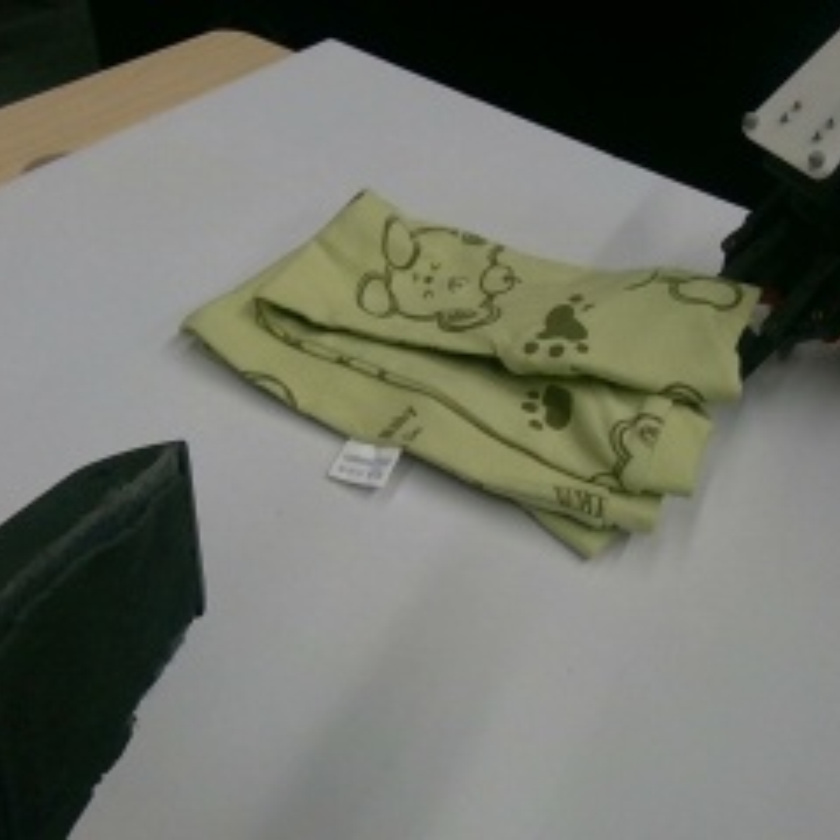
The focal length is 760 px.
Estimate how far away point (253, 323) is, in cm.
35.3
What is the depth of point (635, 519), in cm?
30.6
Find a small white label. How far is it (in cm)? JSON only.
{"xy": [365, 463], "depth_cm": 31.4}
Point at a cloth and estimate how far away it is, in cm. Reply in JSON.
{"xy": [477, 355], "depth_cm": 36.5}
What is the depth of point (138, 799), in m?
0.222
